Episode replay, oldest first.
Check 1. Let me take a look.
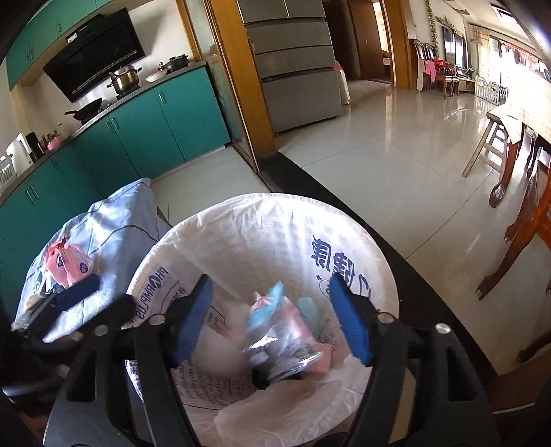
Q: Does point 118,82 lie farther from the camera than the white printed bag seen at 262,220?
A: Yes.
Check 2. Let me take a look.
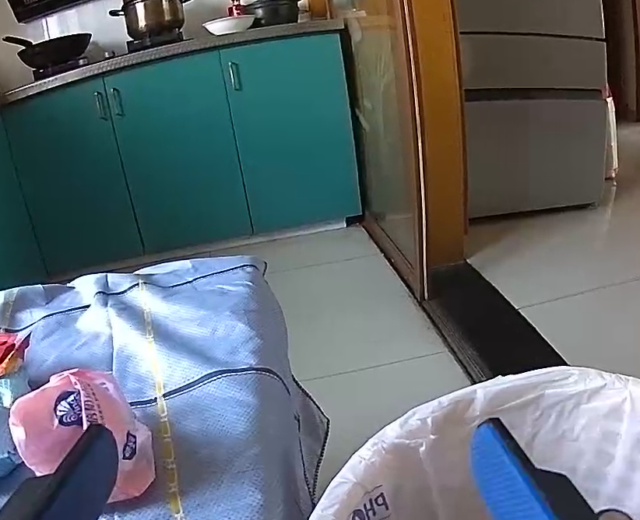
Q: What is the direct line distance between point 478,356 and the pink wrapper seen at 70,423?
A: Roughly 39.4 inches.
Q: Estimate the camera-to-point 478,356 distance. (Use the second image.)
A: Roughly 41.6 inches.
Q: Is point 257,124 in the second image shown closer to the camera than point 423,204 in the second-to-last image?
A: No.
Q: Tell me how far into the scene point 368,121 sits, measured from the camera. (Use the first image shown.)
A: Roughly 63.7 inches.
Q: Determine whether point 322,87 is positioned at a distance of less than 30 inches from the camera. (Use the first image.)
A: No.
